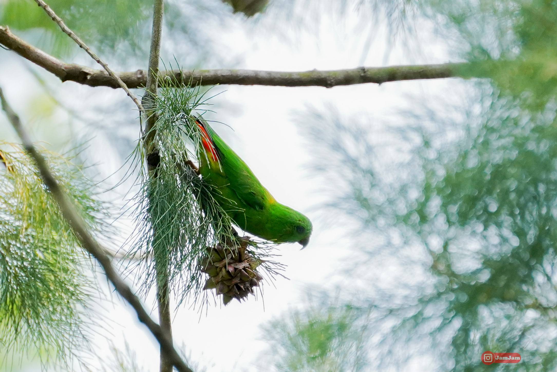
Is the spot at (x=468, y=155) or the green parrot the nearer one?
spot at (x=468, y=155)

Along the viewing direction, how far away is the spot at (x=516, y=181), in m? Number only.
0.439

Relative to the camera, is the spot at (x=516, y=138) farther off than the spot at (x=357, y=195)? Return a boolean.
false

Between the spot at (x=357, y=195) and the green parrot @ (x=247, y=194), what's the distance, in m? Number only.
0.091

